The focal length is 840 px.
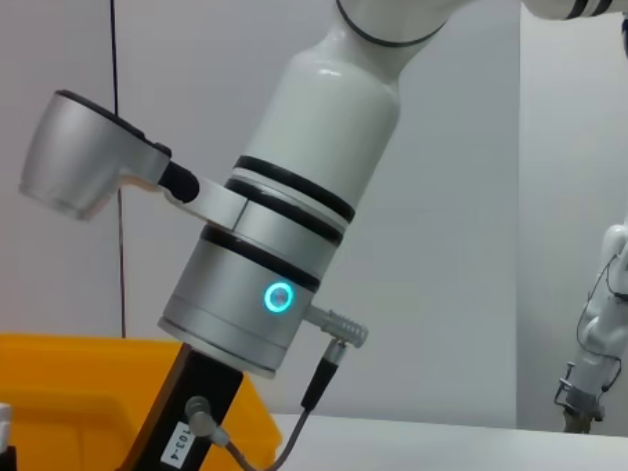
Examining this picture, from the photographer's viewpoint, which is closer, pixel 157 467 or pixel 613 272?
pixel 157 467

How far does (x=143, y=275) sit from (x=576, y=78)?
1.86 m

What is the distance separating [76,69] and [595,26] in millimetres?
1932

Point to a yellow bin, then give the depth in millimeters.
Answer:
(54, 370), 586 millimeters

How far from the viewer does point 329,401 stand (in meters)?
0.83

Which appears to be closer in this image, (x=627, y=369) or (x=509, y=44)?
(x=509, y=44)

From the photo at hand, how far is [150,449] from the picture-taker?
1.173 feet

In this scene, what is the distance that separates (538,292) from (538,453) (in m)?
1.85

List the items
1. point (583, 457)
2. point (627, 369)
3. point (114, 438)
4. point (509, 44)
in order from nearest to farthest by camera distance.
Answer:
point (114, 438), point (583, 457), point (509, 44), point (627, 369)

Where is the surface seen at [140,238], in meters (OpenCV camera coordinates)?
(-0.181, 0.003, 0.885)

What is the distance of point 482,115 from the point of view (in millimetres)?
785

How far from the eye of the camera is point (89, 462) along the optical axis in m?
0.44

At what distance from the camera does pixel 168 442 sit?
1.179 feet

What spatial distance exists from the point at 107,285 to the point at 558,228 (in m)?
1.85

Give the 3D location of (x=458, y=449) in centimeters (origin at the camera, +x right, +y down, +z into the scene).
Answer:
(12.3, 18.3, 71.3)

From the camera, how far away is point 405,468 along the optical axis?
664mm

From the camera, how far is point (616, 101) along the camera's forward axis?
7.914 ft

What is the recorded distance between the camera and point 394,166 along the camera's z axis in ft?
2.65
